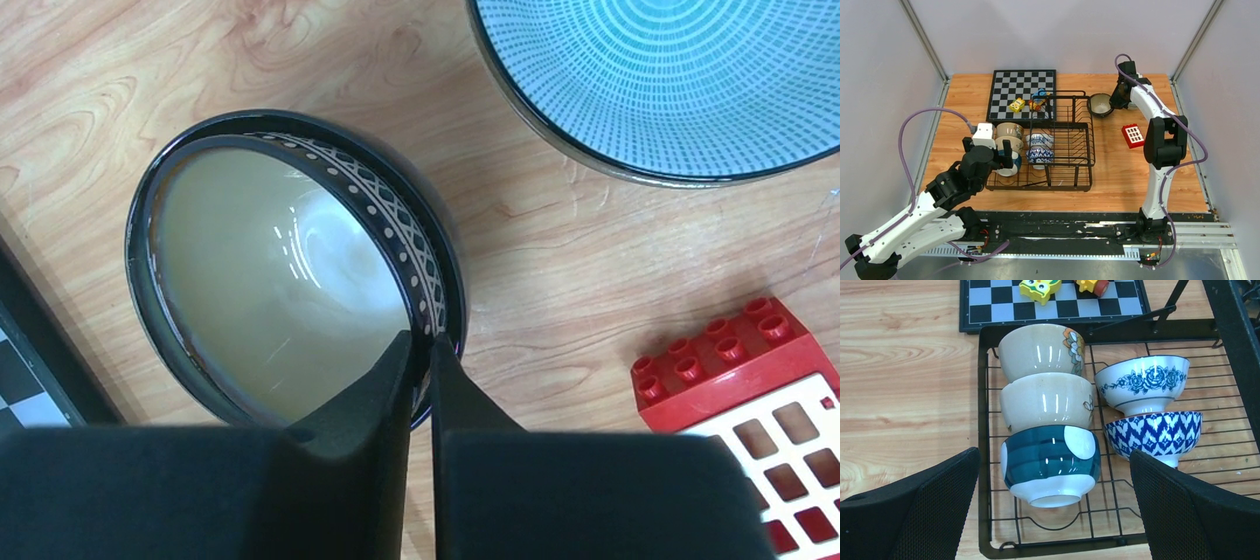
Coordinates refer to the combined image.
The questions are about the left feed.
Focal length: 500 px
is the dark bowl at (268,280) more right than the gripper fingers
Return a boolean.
false

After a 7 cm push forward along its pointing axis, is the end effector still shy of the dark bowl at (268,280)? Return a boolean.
false

